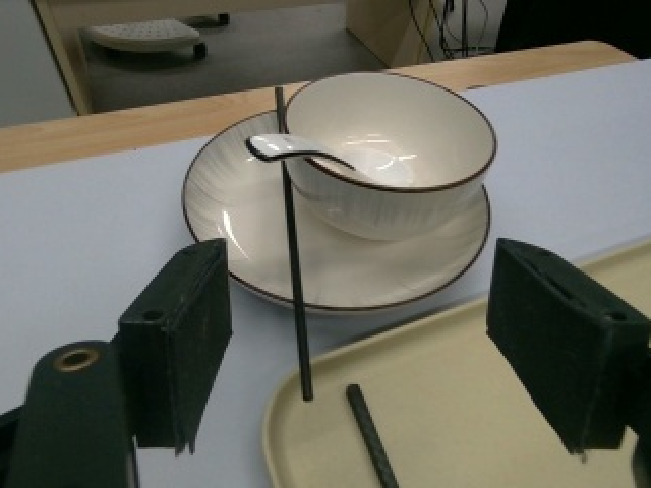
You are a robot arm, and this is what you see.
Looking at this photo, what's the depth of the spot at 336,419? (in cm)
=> Approximately 19.5 cm.
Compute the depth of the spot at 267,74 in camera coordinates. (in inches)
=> Approximately 61.1 in.
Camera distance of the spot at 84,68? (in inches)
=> Approximately 56.0 in.
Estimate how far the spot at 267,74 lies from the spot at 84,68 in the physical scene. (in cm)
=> Approximately 60.6 cm.
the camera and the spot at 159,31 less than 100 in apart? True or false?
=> True.
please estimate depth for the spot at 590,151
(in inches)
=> Approximately 14.4 in.
